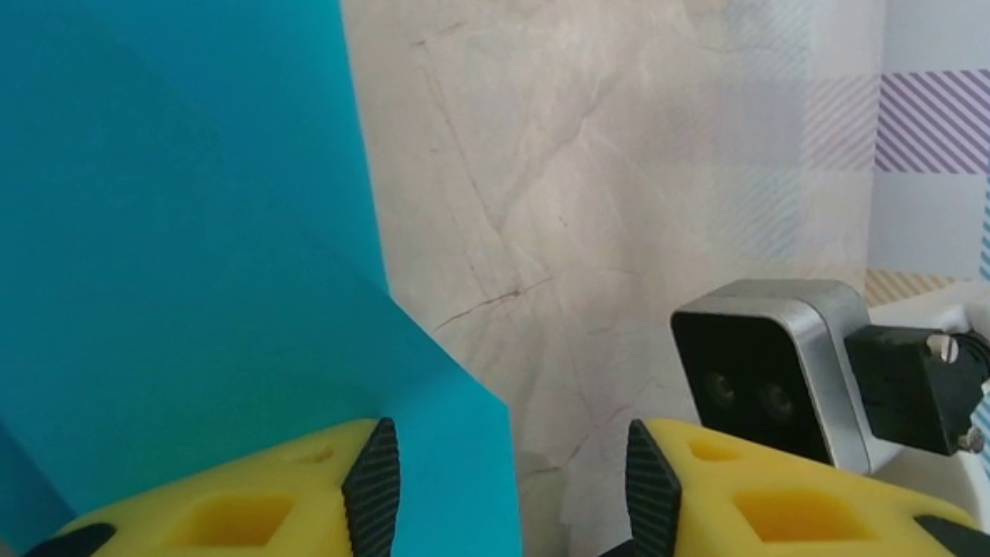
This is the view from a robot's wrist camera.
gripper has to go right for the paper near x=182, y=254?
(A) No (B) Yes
A
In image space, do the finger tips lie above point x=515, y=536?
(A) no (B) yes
B
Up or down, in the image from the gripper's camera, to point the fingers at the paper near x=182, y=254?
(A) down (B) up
B
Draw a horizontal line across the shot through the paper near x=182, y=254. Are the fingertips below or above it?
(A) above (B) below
B
